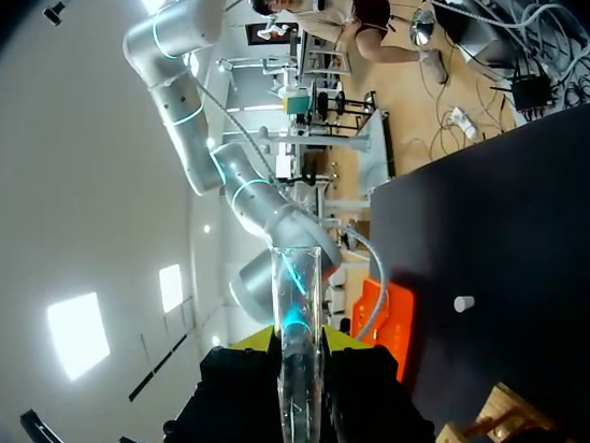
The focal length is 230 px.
Prompt: What is the depth value of pixel [368, 113] (m)? Round it.
Response: 2.2

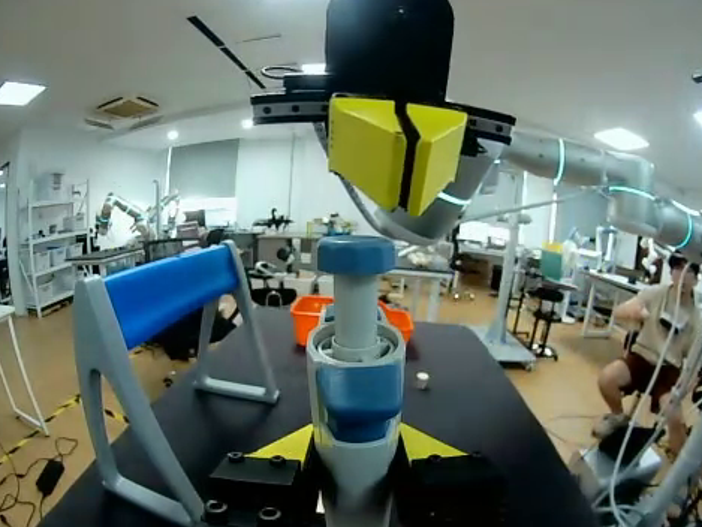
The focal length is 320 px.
Prompt: What is the depth value of pixel [274, 253] (m)? Round it.
Response: 4.3

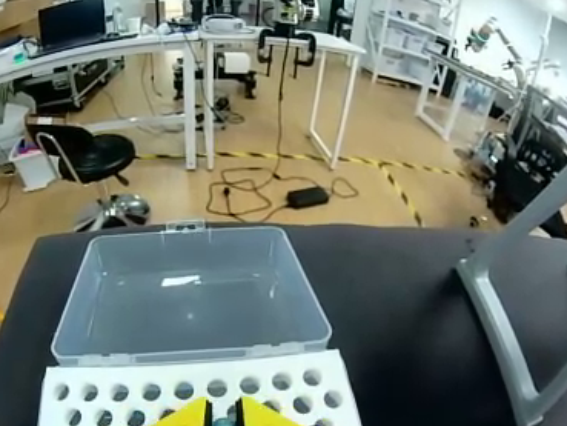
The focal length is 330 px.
Prompt: What is the depth value of pixel [71, 46] (m)? Round it.
Response: 1.2

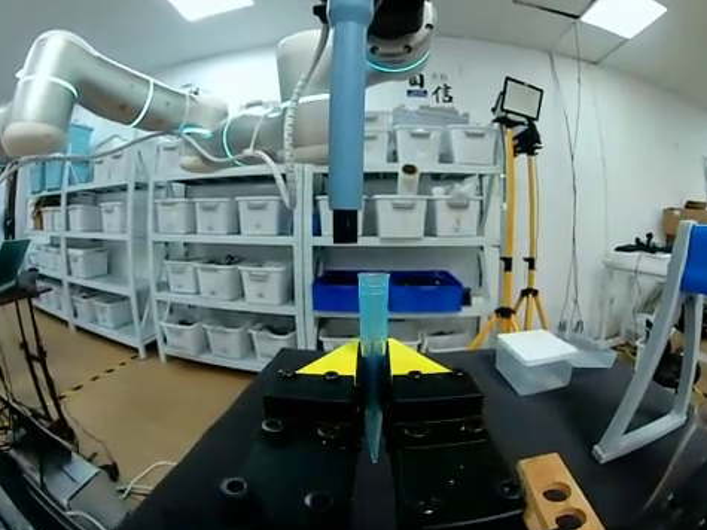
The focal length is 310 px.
Prompt: What is the depth value of pixel [143, 326] (m)? Round it.
Response: 2.2

